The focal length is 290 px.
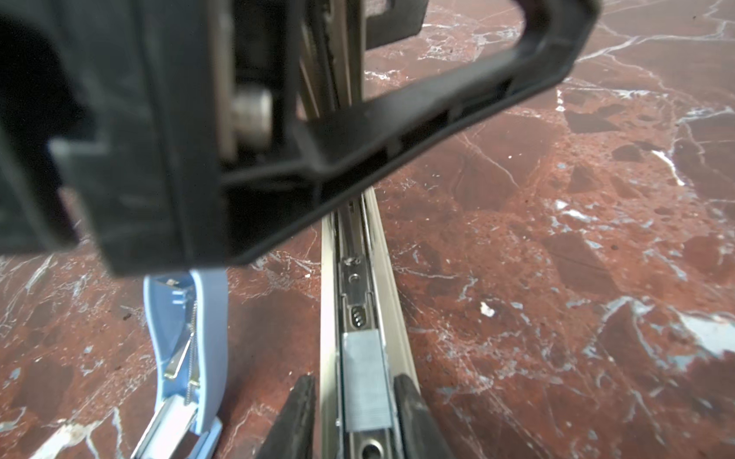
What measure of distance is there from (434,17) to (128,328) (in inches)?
16.33

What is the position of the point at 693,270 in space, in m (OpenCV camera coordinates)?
(0.135, 0.016, 0.132)

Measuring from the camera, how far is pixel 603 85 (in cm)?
22.1

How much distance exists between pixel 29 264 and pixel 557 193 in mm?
340

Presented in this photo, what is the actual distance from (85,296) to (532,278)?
0.800 feet

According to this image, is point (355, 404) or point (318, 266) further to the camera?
point (318, 266)

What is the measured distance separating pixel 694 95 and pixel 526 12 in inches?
9.22

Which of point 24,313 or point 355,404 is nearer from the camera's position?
point 355,404

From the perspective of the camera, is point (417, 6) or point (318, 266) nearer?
point (417, 6)

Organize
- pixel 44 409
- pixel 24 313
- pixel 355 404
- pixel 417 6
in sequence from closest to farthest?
pixel 355 404
pixel 417 6
pixel 44 409
pixel 24 313

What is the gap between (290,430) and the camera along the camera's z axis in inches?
2.73

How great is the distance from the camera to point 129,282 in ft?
0.549

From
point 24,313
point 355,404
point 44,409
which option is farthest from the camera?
point 24,313

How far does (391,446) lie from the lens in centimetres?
7.7

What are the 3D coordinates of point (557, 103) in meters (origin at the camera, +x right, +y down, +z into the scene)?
(0.135, -0.085, 0.216)

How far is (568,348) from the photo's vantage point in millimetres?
119

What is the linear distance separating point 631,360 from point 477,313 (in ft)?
0.172

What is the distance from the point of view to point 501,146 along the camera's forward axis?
19.6 cm

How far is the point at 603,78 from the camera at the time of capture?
22.6 centimetres

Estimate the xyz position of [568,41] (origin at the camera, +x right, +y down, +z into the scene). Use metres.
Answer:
(0.039, -0.035, 0.059)

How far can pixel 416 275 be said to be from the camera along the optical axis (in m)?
0.146

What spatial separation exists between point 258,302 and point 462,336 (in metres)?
0.098

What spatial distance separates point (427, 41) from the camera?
0.317 m
